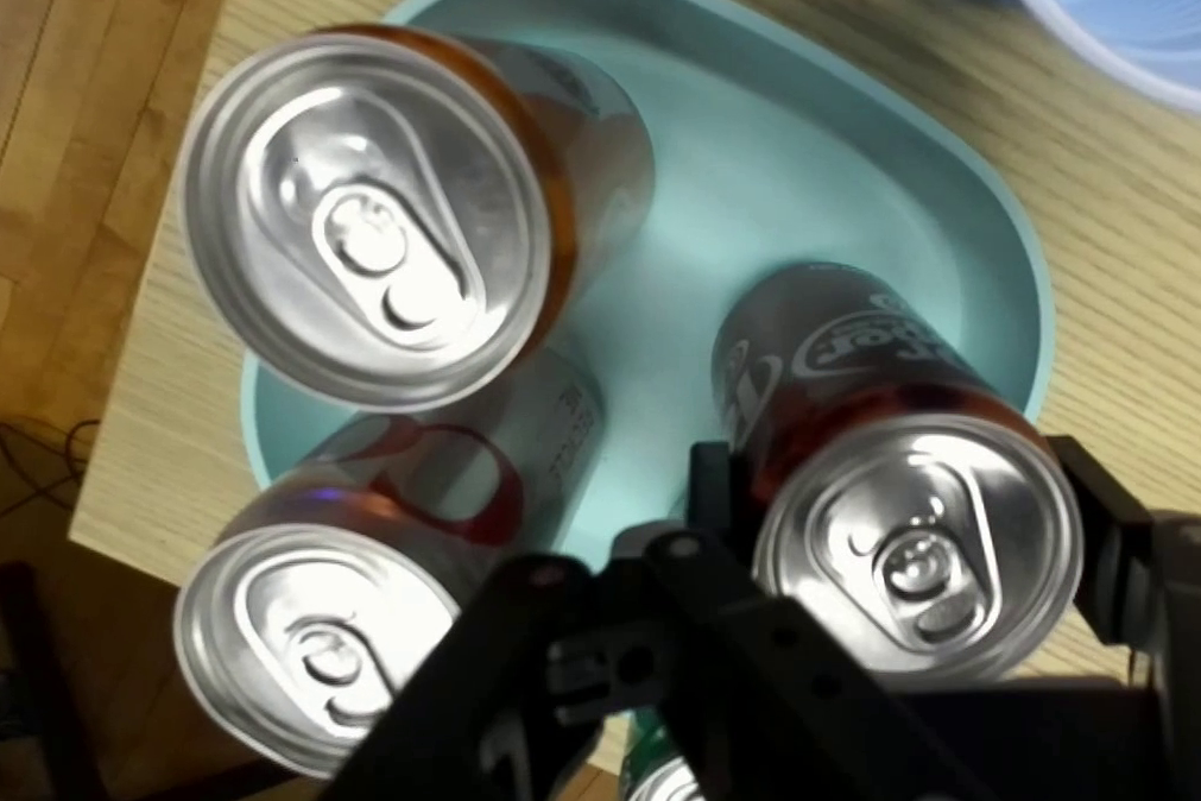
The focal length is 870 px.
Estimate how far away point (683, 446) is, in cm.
25.7
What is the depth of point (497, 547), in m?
0.17
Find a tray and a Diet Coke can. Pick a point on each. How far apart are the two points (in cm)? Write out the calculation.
Tray: at (809, 170), depth ≈ 22.3 cm
Diet Coke can: at (329, 590), depth ≈ 14.9 cm
Difference across the image ≈ 12.8 cm
Depth difference = 22.3 − 14.9 = 7.4 cm
Distance = √(difference across the image² + depth difference²) = √(12.8² + 7.4²) = 14.8 cm
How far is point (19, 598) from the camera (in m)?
1.16
